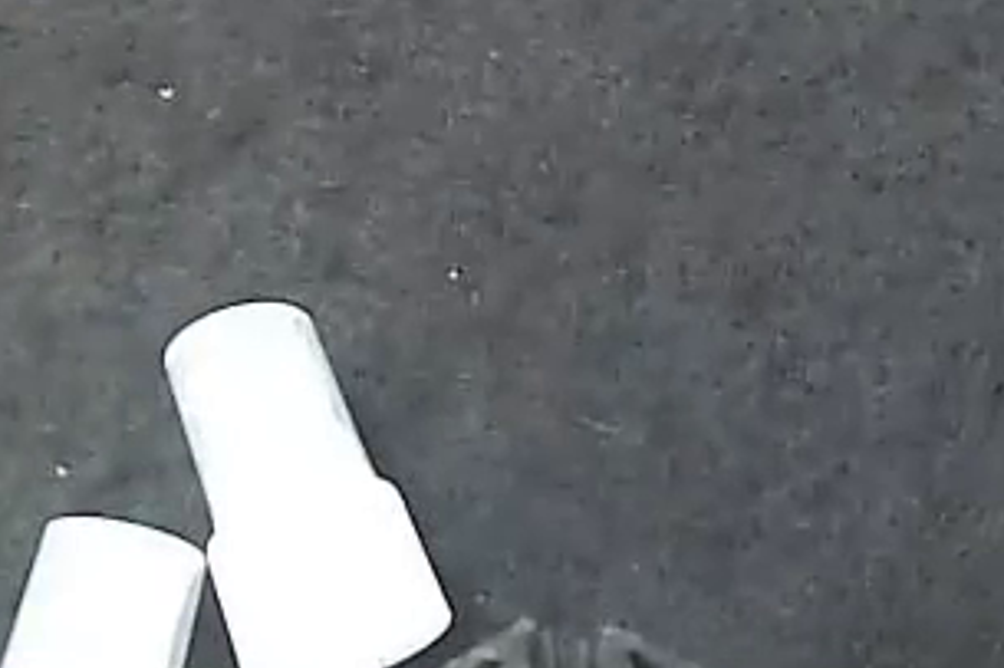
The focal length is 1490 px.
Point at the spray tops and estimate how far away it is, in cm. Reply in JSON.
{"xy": [297, 485], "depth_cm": 15.9}
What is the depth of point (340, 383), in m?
0.177
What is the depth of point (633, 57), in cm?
19.1
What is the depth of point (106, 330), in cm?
18.0
